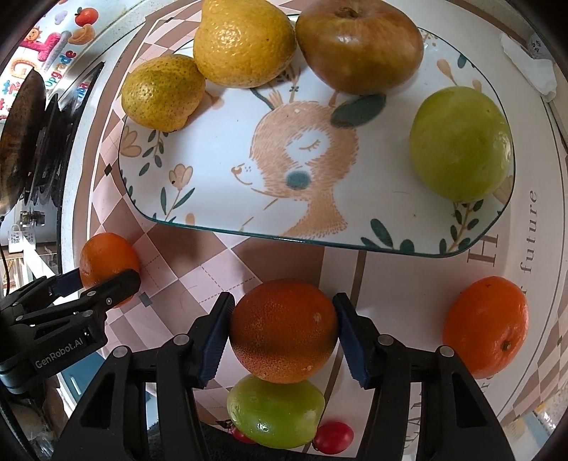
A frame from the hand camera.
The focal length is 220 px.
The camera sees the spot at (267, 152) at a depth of 0.121 metres.
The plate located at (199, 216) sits 0.115 metres from the camera.
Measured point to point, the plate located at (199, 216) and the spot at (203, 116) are 0.078 metres apart.
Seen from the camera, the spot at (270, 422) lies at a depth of 0.089 metres.
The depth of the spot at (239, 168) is 0.126 metres.
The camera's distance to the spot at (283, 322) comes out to 0.083 metres.
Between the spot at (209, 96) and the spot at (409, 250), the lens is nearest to the spot at (409, 250).
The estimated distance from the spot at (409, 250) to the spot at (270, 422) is 0.114 metres.
